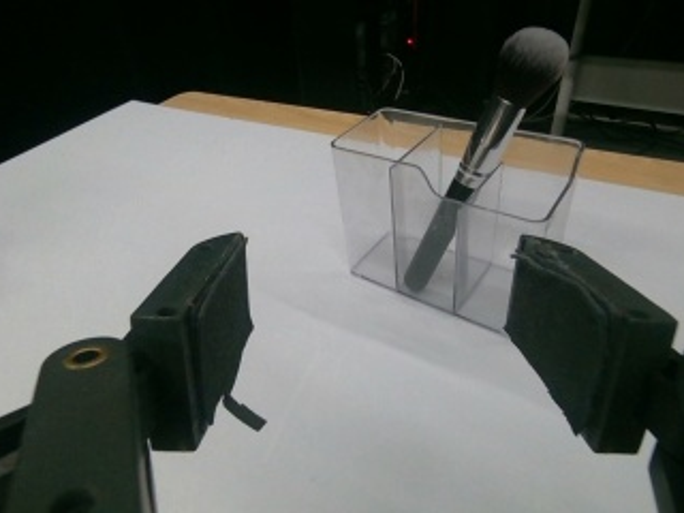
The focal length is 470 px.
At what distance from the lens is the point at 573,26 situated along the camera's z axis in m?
1.516

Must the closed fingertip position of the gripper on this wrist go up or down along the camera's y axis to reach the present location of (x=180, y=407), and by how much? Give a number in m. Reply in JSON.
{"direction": "down", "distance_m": 0.018}

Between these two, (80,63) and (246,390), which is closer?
(246,390)

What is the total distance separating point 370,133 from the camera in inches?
11.68

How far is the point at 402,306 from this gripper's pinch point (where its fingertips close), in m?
0.195

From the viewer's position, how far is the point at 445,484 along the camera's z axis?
21.5cm

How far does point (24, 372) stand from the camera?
29.7cm

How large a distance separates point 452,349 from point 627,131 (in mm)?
1999

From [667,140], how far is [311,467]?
2030 mm

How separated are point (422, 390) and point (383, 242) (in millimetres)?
92

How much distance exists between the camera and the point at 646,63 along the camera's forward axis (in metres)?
1.387

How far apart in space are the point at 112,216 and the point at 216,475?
11.58 inches

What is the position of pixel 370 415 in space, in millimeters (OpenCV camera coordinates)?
(15, 84, 246)

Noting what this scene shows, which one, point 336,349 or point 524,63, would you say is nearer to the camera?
point 524,63

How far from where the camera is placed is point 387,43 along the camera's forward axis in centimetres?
189.0

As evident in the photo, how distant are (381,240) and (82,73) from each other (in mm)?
1246

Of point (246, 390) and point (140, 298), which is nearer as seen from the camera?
point (246, 390)

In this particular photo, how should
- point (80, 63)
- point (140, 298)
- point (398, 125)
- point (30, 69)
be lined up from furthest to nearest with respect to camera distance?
point (80, 63)
point (30, 69)
point (140, 298)
point (398, 125)

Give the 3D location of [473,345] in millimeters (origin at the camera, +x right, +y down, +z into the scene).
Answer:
(77, 52, 274)

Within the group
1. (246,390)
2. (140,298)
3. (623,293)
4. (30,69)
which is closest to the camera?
(623,293)

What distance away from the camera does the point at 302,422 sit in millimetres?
248

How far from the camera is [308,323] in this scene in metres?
0.302

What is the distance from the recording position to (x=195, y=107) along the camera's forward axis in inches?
26.94

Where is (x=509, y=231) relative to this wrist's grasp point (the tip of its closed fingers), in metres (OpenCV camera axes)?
(0.074, -0.019, 0.116)

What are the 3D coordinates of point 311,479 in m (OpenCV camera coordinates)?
(-0.015, 0.108, 0.224)

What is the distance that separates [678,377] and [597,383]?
0.037ft

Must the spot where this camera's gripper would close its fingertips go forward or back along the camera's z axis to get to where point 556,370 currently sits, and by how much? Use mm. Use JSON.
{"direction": "back", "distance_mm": 26}
